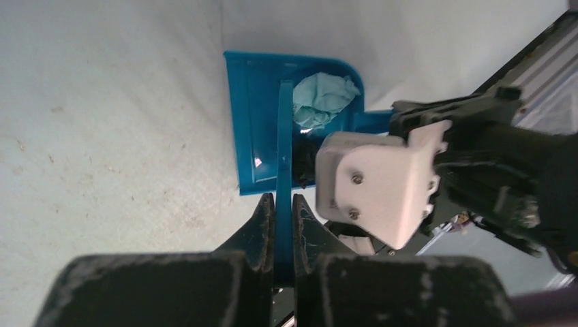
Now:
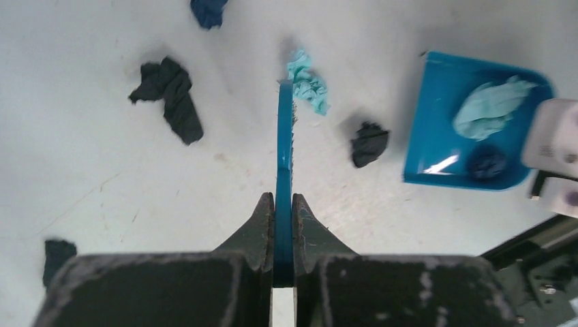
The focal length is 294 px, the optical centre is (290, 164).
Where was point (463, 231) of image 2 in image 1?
hidden
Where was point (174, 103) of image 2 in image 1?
out of view
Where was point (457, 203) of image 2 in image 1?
hidden
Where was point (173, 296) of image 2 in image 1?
on the gripper
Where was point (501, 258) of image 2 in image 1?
hidden
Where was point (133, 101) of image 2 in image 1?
out of view
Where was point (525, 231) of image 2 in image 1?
hidden
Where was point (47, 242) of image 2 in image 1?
out of view
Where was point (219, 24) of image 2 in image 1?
out of view
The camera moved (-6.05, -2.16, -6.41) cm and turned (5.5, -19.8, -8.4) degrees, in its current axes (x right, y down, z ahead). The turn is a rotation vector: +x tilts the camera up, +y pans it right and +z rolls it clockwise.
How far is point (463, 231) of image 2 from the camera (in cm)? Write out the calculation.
Match in image 1: hidden, so can't triangulate
Estimated depth: about 34.9 cm
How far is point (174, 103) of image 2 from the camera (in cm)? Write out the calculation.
Match in image 1: out of view, so can't triangulate
Estimated depth: about 29.1 cm
